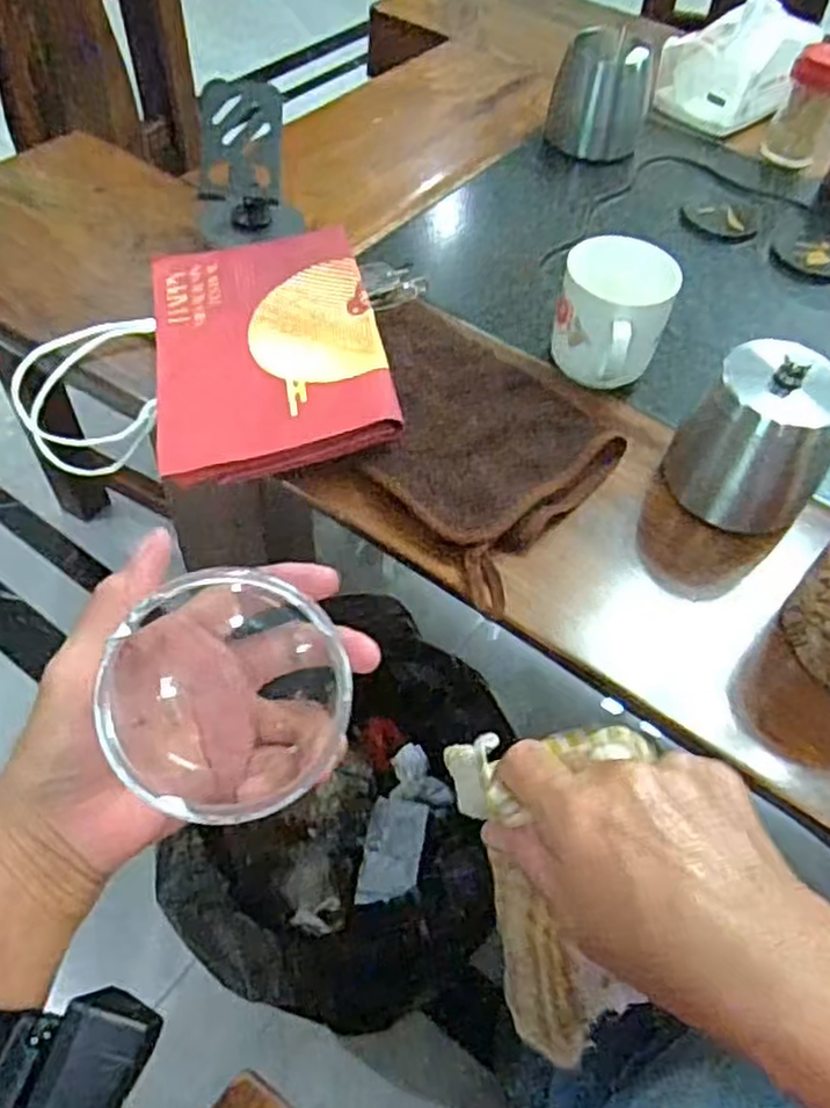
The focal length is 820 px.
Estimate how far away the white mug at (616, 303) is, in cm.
54.7
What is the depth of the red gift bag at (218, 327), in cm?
54.6
